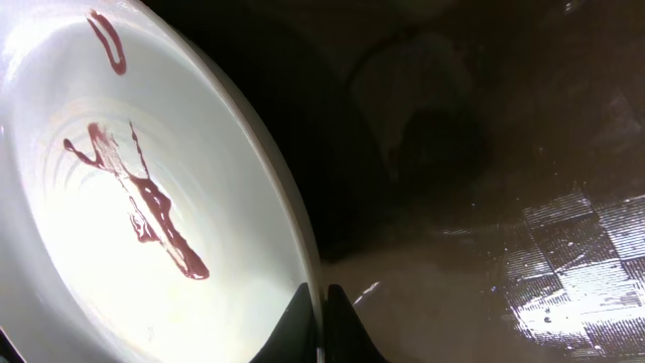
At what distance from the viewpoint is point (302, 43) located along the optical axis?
87 mm

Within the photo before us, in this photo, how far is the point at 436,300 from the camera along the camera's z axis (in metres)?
0.098

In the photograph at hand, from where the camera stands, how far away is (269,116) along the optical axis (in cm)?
10.0

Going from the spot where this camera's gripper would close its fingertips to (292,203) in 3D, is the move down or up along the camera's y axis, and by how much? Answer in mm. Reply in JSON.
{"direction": "up", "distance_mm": 28}

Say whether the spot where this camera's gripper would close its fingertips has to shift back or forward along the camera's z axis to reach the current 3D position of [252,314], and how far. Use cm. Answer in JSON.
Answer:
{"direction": "forward", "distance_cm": 2.5}

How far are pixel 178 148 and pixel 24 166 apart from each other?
3.80 inches

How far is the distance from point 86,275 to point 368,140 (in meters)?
0.157

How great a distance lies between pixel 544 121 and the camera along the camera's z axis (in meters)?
0.070

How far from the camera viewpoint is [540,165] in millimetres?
73

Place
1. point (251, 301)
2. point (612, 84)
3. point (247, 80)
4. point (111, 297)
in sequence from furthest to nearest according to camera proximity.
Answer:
1. point (111, 297)
2. point (251, 301)
3. point (247, 80)
4. point (612, 84)

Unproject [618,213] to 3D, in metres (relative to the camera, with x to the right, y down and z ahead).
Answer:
(0.064, 0.007, 0.070)

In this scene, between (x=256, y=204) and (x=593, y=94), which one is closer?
(x=593, y=94)

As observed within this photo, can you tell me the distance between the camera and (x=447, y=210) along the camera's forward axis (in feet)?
0.282

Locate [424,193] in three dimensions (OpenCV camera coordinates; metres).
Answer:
(0.028, 0.003, 0.087)

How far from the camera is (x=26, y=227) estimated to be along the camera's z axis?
0.161m

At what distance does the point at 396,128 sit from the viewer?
3.31 inches

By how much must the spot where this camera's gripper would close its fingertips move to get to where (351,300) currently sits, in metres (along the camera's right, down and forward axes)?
(0.011, 0.006, 0.017)

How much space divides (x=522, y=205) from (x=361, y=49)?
54mm

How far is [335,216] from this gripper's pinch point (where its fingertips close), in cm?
2.5

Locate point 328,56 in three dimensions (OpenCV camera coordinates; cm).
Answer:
(0.2, -3.2, 8.5)

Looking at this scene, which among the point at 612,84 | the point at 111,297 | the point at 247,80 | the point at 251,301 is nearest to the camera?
the point at 612,84

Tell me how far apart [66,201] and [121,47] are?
0.085 meters

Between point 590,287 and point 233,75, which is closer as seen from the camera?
point 590,287

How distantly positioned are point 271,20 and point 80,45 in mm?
76

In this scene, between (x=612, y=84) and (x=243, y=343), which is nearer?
(x=612, y=84)

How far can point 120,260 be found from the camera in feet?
0.478

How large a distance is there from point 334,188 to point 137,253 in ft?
0.317
